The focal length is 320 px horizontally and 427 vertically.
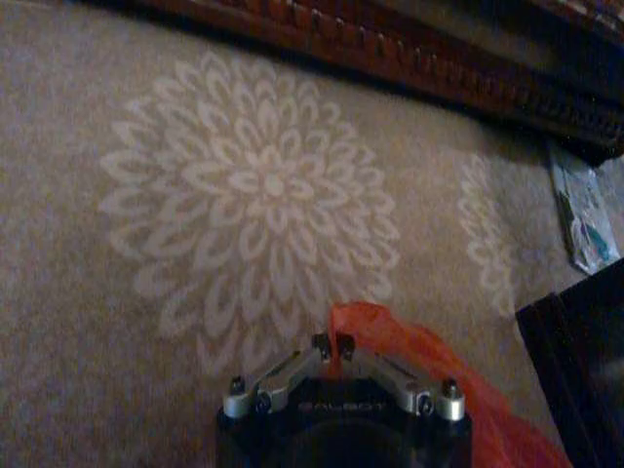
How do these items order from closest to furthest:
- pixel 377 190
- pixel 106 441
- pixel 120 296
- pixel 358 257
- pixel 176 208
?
pixel 106 441
pixel 120 296
pixel 176 208
pixel 358 257
pixel 377 190

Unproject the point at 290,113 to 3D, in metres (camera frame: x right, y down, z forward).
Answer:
(-0.049, -0.168, 0.573)

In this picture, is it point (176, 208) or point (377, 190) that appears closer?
point (176, 208)

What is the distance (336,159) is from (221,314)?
29.8 centimetres

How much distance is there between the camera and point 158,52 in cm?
50.7

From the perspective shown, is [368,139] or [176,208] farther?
[368,139]

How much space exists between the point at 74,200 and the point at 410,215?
510 millimetres

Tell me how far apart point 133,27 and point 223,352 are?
0.422 meters

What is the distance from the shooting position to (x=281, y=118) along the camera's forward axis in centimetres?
55.8

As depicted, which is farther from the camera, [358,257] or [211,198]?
[358,257]

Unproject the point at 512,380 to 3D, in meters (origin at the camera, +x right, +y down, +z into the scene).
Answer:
(0.325, 0.179, 0.527)

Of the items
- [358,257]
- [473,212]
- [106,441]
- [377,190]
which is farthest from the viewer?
[473,212]

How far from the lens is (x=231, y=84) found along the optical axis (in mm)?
544

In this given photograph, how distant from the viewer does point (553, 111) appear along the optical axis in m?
0.753

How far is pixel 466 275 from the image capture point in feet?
1.921

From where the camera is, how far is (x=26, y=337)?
0.302 meters

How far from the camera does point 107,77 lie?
0.453 m

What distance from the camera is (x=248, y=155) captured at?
0.498 m

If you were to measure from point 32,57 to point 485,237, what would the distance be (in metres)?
0.782

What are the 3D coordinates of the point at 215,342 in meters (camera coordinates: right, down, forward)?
(-0.118, 0.092, 0.370)

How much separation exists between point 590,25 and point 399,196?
0.356 metres

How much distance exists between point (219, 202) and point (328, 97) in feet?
0.987

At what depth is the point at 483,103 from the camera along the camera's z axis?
67.8 cm
